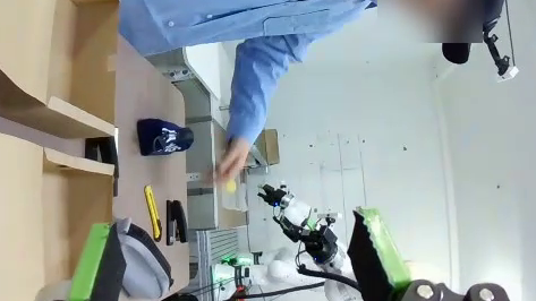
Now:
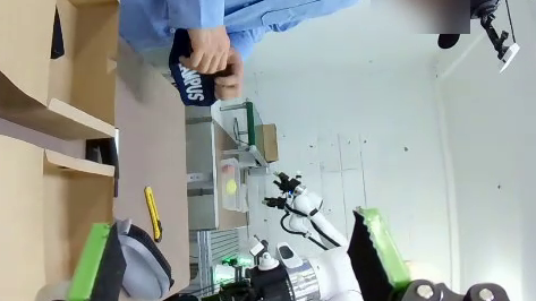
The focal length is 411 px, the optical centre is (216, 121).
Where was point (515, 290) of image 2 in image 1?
[514, 290]
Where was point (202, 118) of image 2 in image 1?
[201, 117]
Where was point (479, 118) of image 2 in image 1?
[479, 118]
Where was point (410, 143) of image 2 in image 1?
[409, 143]
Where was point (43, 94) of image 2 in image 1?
[42, 92]
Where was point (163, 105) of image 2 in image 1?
[163, 105]
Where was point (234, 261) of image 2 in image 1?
[233, 261]
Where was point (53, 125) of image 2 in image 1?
[53, 123]
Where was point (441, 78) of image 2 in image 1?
[440, 78]
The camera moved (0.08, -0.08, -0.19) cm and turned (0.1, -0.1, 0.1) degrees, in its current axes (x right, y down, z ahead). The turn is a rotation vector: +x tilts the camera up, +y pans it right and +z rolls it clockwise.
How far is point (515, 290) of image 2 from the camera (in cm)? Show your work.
Match in image 1: (514, 290)
Lens distortion: too large to triangulate
Estimated depth ≈ 212.5 cm
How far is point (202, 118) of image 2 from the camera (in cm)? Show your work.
Match in image 1: (201, 117)
Lens distortion: small
Corrected for the turn = (201, 117) rotated by (-0.1, 0.1, -0.1) degrees = (202, 118)
Parallax in x = 202 - 202 = 0 px, too small to triangulate
Estimated depth ≈ 240.1 cm
